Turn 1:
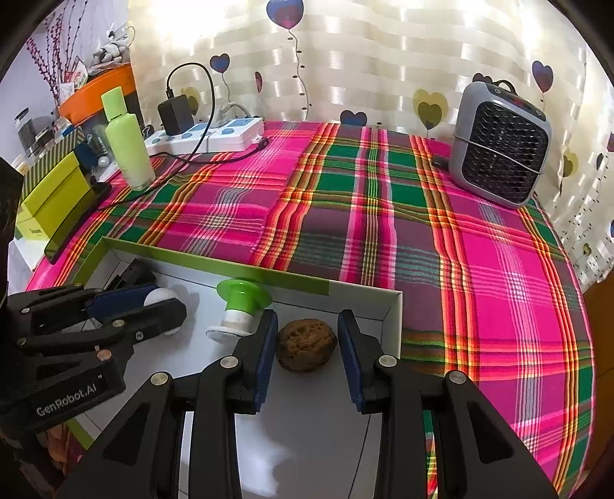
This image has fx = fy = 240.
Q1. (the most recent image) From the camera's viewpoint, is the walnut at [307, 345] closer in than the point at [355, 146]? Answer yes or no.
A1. yes

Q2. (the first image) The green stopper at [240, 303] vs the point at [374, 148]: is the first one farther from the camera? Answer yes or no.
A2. no

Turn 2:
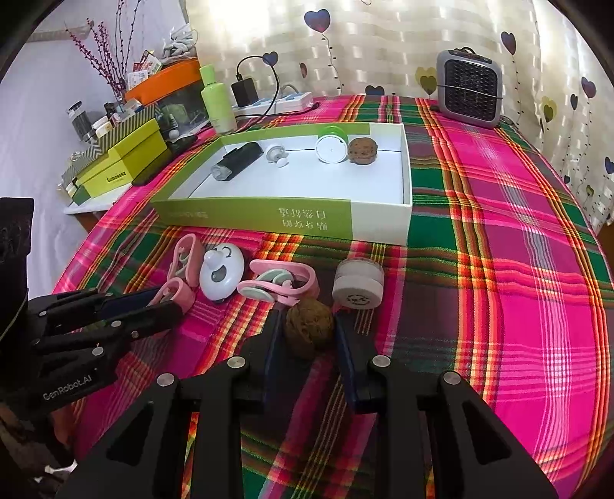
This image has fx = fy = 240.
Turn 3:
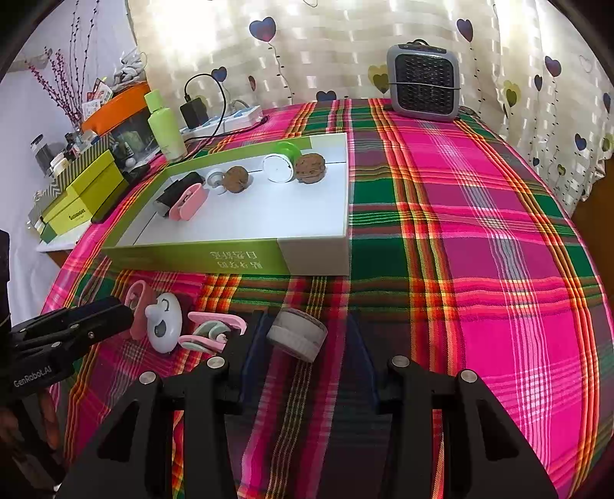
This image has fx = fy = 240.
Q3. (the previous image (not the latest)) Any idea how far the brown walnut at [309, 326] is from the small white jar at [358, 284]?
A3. 3.1cm

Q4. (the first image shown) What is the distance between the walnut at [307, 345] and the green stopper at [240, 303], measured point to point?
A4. 4.2cm

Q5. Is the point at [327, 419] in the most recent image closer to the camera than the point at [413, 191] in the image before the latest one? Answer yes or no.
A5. yes

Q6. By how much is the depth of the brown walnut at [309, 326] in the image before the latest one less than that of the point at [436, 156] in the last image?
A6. 11.3cm

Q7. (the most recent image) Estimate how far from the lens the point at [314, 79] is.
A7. 42.4cm

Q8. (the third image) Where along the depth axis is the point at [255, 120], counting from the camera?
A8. 41.1cm

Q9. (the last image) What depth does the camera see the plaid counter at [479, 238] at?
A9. 14.1cm

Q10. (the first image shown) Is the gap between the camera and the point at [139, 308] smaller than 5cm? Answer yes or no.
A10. no

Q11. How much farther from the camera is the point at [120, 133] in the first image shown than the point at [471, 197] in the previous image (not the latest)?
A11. 2.7cm

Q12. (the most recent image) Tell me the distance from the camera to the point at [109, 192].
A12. 39.2cm

